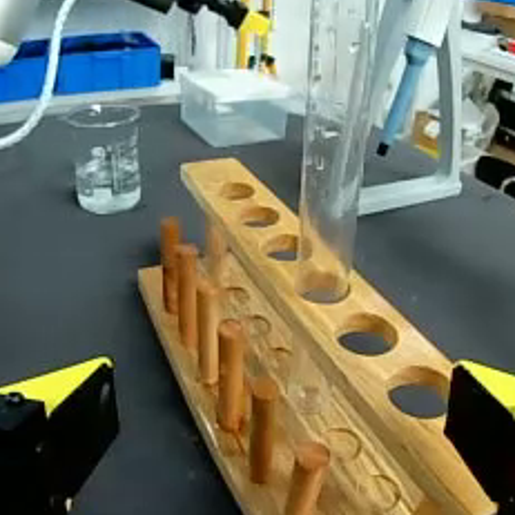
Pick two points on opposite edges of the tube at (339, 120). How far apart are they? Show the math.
True size ≈ 2.0 cm
Endpoints: (306, 119), (371, 122)
Apparent size = √((371 − 306)² + (122 − 119)²) = 65 px
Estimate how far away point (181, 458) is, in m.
0.191
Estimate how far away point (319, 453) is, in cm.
12.3
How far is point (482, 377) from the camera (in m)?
0.090
